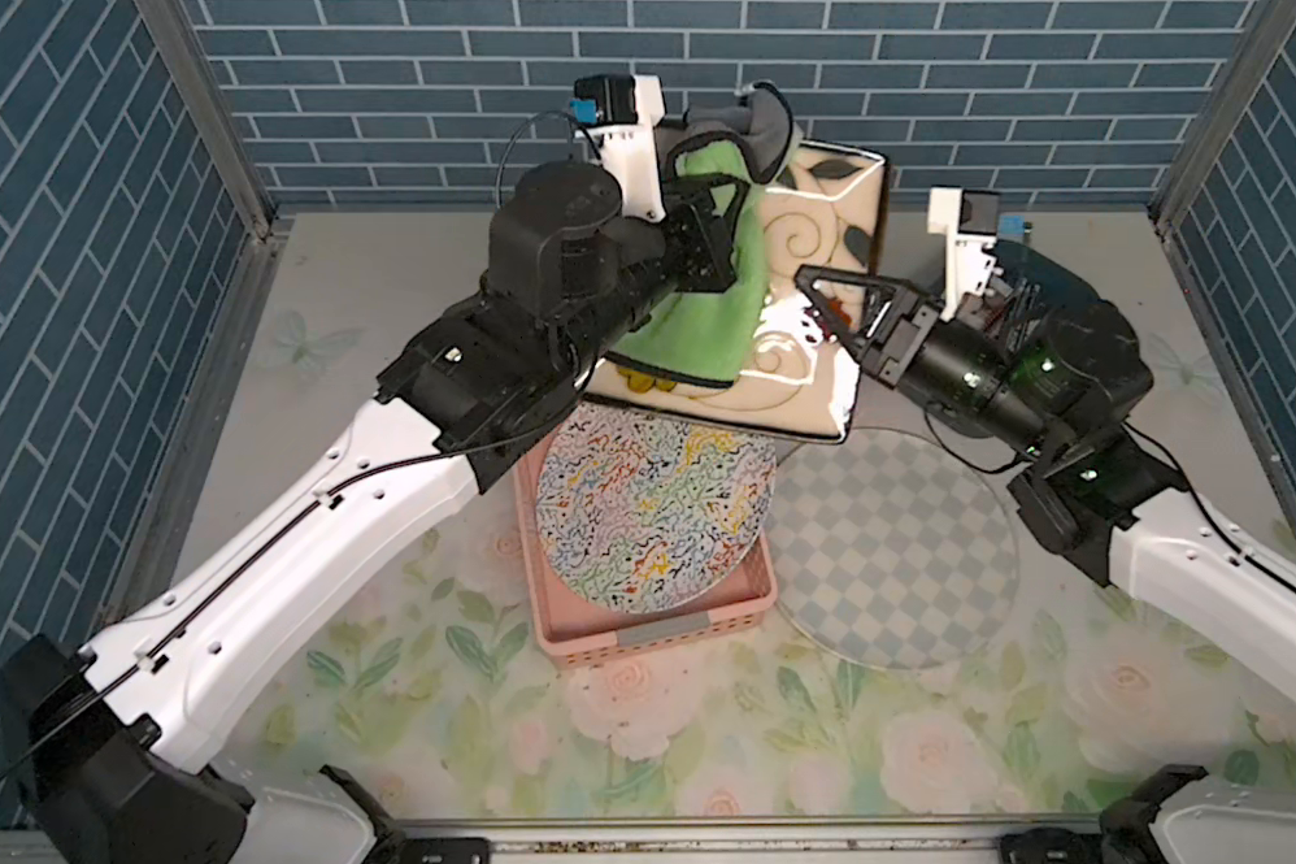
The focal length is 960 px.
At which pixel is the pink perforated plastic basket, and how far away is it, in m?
(565, 626), 0.883 m
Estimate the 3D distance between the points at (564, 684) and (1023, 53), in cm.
82.8
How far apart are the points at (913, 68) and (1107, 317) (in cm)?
59.6
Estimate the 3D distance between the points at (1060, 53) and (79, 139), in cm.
102.4
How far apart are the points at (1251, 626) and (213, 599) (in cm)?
51.7
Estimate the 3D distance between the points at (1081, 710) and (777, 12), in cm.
74.8
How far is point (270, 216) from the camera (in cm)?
125.6
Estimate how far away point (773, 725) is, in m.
0.834
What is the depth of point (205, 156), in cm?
115.7
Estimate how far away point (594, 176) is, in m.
0.507
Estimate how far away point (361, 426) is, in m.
0.483
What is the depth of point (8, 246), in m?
0.802
